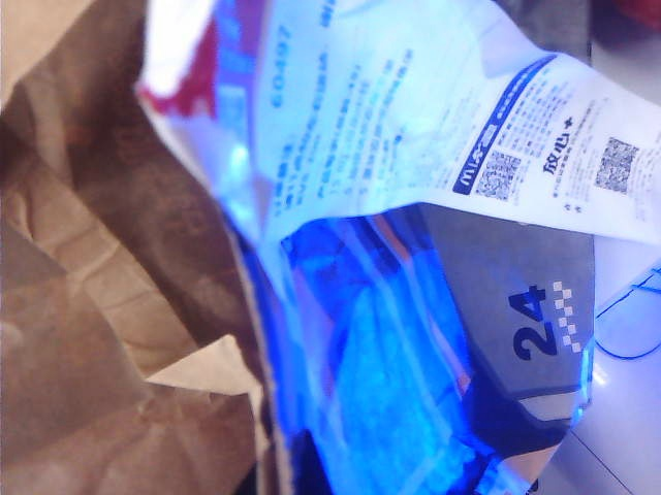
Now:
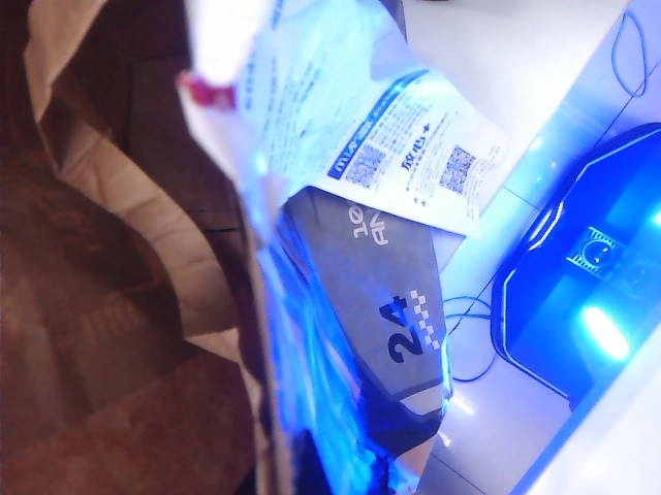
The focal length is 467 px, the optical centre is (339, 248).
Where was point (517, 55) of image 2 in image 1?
out of view
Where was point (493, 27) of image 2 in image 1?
out of view
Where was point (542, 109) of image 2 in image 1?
out of view
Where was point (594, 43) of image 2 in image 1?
out of view
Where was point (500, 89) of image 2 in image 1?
out of view
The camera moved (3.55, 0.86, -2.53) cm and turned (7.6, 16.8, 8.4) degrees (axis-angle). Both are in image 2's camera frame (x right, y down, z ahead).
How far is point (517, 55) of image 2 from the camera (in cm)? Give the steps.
In image 1: out of view, so can't triangulate
Estimated depth ~ 31.3 cm
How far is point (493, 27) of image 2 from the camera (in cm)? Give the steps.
In image 1: out of view, so can't triangulate
Estimated depth ~ 31.5 cm
